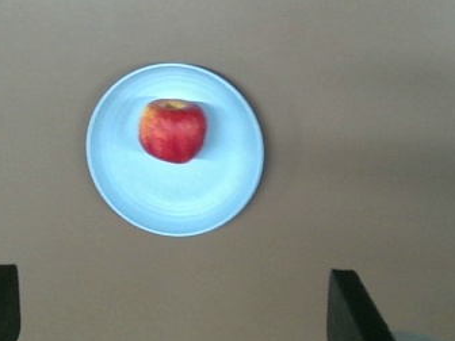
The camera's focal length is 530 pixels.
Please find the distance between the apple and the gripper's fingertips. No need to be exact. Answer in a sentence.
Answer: Right now, the apple is 0.38m from the gripper tips.
